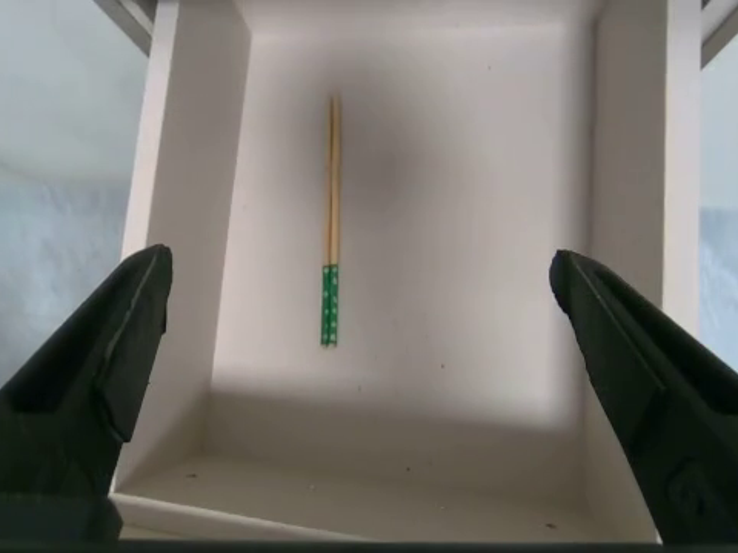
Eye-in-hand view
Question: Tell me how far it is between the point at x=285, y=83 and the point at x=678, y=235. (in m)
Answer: 0.36 m

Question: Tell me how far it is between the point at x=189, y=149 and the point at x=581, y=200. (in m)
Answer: 0.34 m

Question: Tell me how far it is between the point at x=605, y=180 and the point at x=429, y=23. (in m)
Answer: 0.23 m

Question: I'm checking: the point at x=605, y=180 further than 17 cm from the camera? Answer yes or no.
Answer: yes

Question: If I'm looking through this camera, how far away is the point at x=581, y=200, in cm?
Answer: 46 cm

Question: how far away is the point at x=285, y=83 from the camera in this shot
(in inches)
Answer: 20 in

